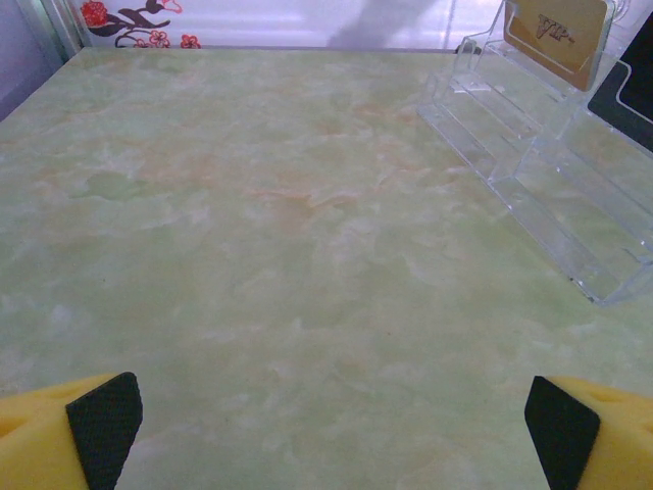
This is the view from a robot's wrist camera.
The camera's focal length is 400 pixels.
<question>How far is point (213,224) located from the orange card near (571,51), in meters? Round it. Format: JSON</question>
<answer>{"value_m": 0.24}</answer>
<question>Is the orange card near (571,51) in excess of 0.4 m from the lens? Format: JSON</question>
<answer>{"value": false}</answer>
<question>How distant is point (120,112) from point (567,405), in meters? Round it. Format: JSON</question>
<answer>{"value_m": 0.35}</answer>
<question>Give the depth of point (437,149) relative to the camera. Answer in meters. Round it. Format: JSON</question>
<answer>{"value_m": 0.29}</answer>
<question>How much more remote from the camera is point (120,112) than point (213,224), in meters? Round it. Format: JSON</question>
<answer>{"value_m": 0.08}</answer>
<question>I'd like the distance from the camera to point (567,405). Answer in meters. Round it. Format: JSON</question>
<answer>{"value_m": 0.08}</answer>
<question>How far is point (377,207) from me, looking through this camera, in meters? Round it. Format: JSON</question>
<answer>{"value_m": 0.25}</answer>
<question>Estimate the distance between the camera and point (312,341). Answer in meters. Round it. Format: JSON</question>
<answer>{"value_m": 0.19}</answer>
